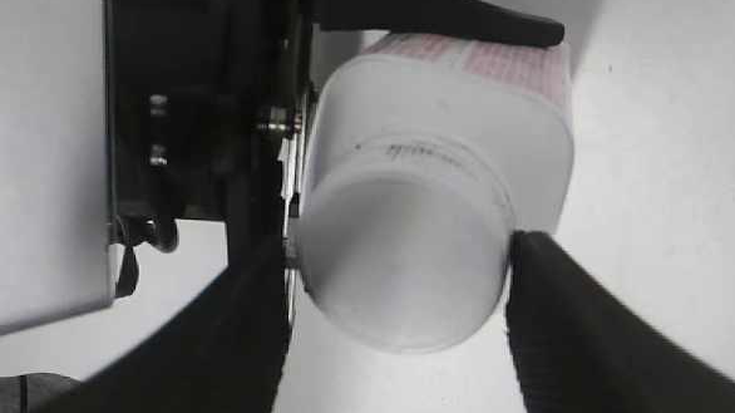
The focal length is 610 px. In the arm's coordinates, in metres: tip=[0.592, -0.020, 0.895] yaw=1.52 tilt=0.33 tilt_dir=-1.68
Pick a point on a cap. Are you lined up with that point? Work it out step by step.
Cap: pixel (401, 264)
Going straight down, the gripper lands at: (398, 280)
Error right in the image ≈ 0.004 m
Error up in the image ≈ 0.009 m
Image right, in the arm's axes = (cos(yaw), sin(yaw)) = (cos(1.52), sin(1.52)) = (0.051, 0.999)
Image up, in the arm's axes = (-sin(yaw), cos(yaw)) = (-0.999, 0.051)
Move = error right * image right + error up * image up = 0.004 * (0.051, 0.999) + 0.009 * (-0.999, 0.051) = (-0.009, 0.004) m
Target = tip + move = (0.592, -0.020) + (-0.009, 0.004) = (0.583, -0.016) m
Distance to move = sqrt((-0.009)^2 + 0.004^2) = 0.010 m
Lined up (within 0.02 m)? 0.010 < 0.02, so yes
